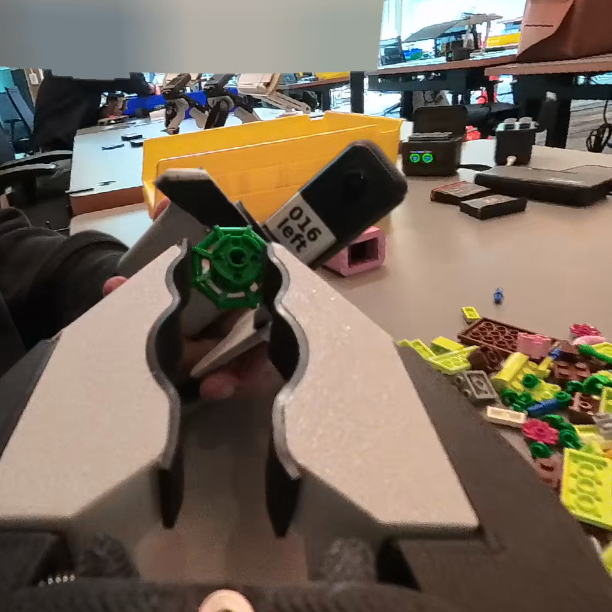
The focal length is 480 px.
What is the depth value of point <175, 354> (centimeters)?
10 cm
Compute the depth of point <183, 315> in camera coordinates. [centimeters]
24 cm
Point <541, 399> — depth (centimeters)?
28 cm
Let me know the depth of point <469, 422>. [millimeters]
84 mm
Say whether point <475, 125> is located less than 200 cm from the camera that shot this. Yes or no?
no
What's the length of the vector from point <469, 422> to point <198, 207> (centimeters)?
14 cm
